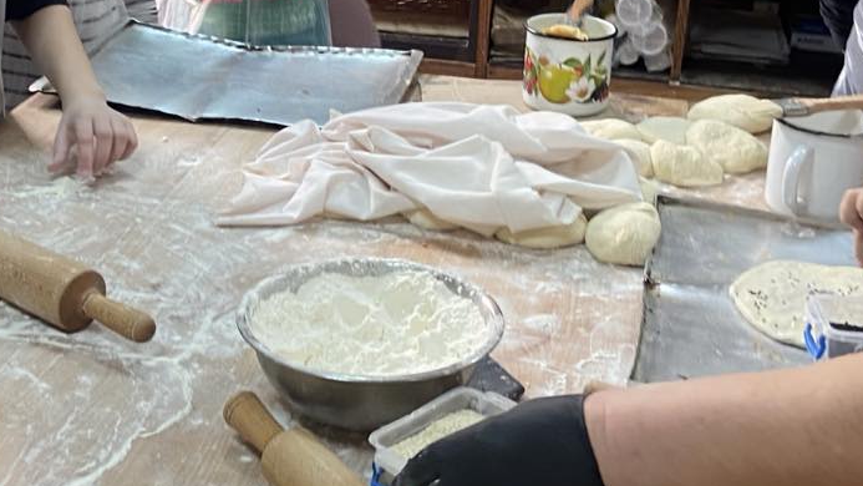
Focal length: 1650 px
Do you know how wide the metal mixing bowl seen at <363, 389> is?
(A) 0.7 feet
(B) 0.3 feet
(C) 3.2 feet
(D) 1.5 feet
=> A
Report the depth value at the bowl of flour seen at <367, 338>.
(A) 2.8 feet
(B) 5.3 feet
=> B
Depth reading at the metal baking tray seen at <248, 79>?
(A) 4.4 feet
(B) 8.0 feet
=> B
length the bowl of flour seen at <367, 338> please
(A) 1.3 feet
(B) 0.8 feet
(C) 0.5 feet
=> B
